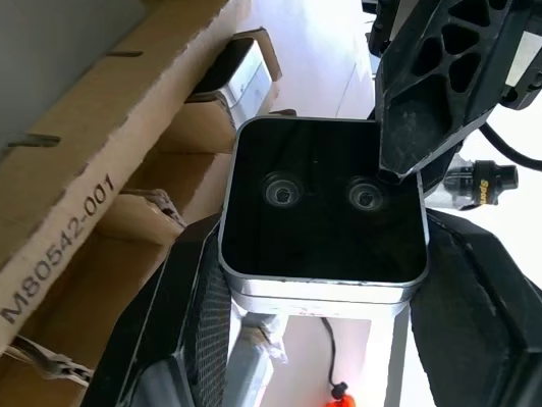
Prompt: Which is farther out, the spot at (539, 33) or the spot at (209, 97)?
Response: spot at (209, 97)

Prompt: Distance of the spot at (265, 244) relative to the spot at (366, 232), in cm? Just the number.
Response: 2.2

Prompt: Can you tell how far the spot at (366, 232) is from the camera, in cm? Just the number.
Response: 8.6

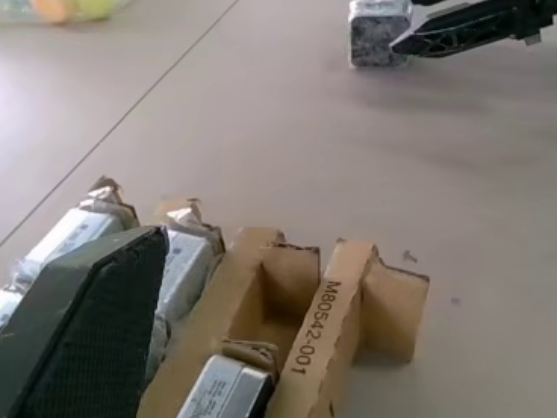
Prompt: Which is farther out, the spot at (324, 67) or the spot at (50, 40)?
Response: spot at (50, 40)

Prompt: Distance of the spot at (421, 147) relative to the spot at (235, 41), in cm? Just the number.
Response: 18.7

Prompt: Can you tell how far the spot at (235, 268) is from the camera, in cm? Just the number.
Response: 25.5

